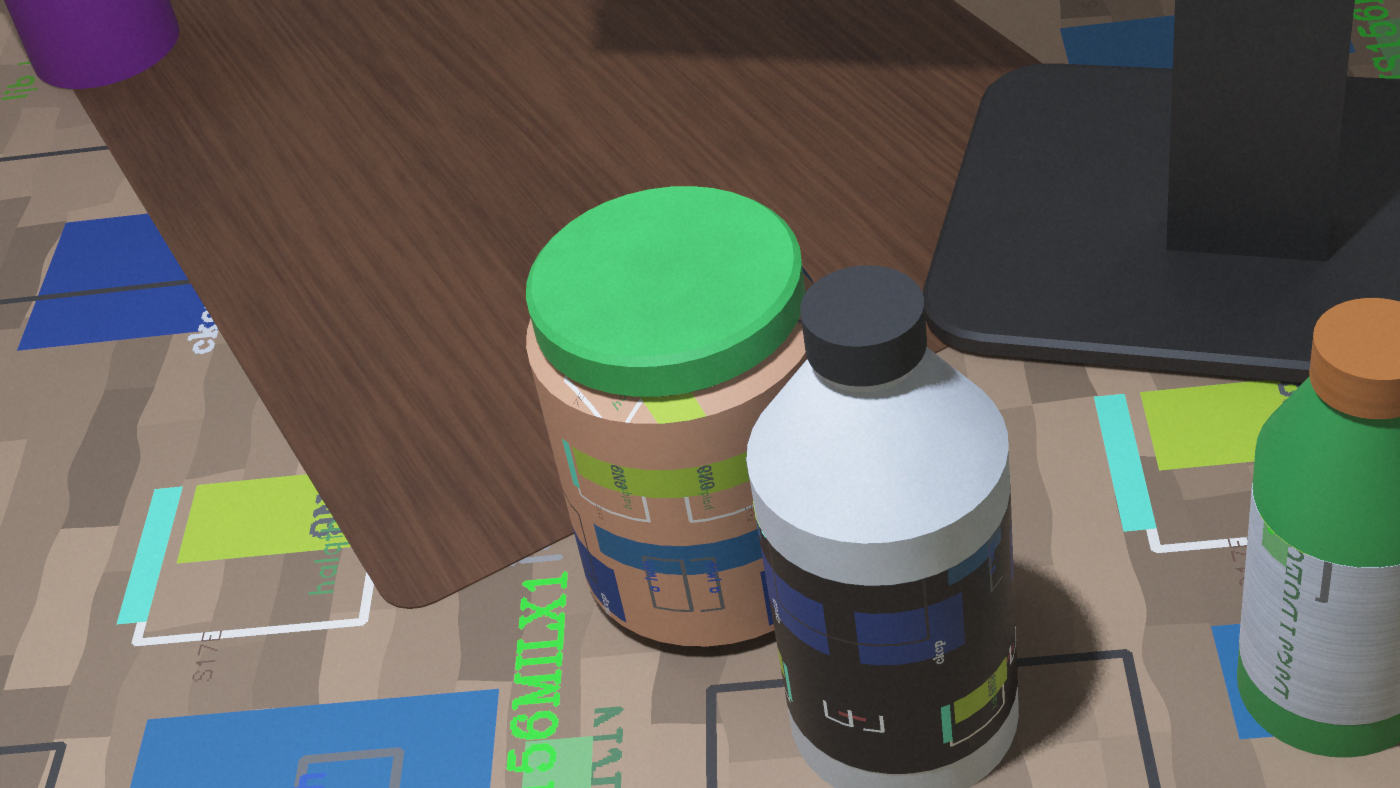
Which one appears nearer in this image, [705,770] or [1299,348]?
[705,770]

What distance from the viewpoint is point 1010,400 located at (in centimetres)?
66.9

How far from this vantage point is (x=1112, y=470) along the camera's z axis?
639 millimetres

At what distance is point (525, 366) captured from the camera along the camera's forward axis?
0.715m

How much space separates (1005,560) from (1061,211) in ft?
0.795

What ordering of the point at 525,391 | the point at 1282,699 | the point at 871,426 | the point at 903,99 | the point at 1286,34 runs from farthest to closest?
the point at 903,99 → the point at 525,391 → the point at 1286,34 → the point at 1282,699 → the point at 871,426

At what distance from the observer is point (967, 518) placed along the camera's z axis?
485mm

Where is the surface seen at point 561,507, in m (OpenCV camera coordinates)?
(-0.047, 0.038, 0.659)

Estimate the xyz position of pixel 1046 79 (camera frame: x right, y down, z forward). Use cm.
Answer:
(13.9, -12.6, 78.5)

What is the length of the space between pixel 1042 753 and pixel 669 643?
0.121 metres

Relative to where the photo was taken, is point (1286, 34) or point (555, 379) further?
point (1286, 34)

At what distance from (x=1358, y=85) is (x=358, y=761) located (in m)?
0.455

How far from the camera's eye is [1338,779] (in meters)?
0.542

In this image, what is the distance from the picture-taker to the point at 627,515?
0.565m

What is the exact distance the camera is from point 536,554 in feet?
2.119

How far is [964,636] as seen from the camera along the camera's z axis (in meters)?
0.512

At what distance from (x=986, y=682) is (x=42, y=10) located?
22.09 inches

